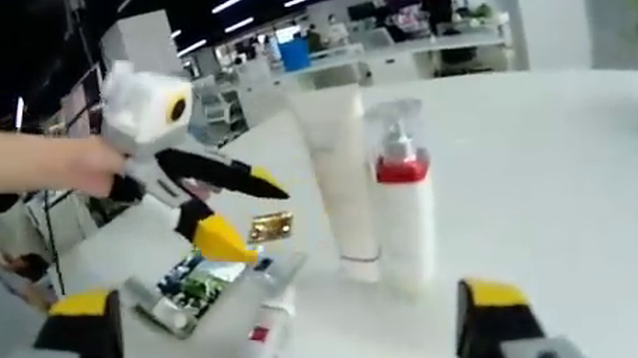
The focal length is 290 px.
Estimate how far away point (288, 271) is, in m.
0.313
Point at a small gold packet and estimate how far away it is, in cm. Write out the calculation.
Location: (267, 227)
Endpoints: (249, 231), (292, 223)
Apparent size = √((292 − 249)² + (231 − 223)²) = 44 px
Real size ≈ 6.5 cm
Depth = focal length × real size / apparent size = 290 × 6.5 / 44 = 42.8 cm
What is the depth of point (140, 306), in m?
0.283
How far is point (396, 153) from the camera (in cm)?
19.2
